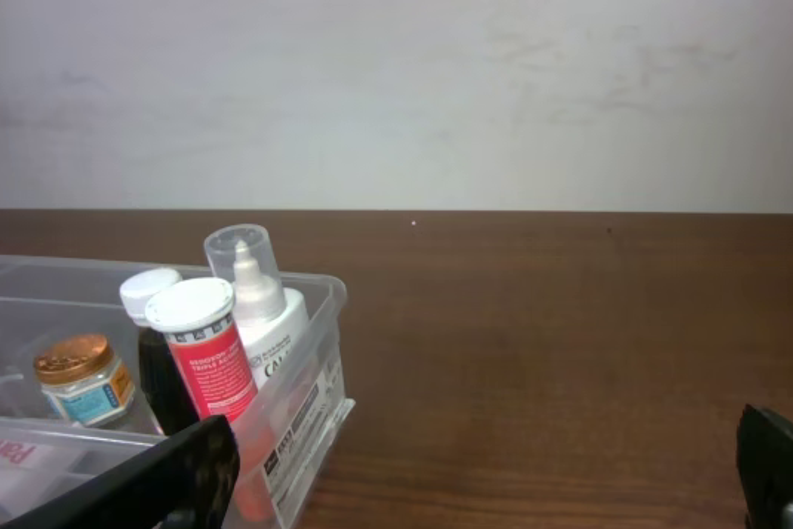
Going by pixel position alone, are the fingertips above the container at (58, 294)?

no

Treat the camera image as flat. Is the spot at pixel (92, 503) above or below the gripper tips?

below

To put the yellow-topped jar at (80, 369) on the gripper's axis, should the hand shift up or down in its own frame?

down

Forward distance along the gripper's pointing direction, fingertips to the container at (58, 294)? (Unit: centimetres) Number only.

21.7

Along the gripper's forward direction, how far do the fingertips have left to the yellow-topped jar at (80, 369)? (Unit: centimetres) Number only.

17.3

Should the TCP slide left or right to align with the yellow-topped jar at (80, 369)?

left

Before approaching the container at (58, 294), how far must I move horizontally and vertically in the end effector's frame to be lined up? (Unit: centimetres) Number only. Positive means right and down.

-28.4, 8.4

